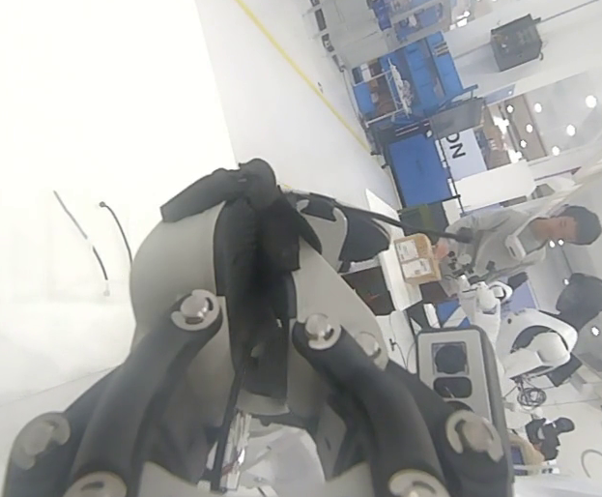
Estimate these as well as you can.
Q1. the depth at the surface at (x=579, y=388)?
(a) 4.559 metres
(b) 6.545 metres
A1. (b)

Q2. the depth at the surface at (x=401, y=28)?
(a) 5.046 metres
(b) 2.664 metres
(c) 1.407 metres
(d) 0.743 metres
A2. (a)

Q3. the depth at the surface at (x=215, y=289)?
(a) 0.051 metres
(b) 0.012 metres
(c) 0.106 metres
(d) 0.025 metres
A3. (c)

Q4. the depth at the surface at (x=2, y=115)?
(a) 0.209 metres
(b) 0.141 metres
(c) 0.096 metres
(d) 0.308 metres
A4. (d)

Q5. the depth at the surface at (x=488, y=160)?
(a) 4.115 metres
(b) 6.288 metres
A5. (b)

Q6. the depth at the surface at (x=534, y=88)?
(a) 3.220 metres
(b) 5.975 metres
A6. (b)

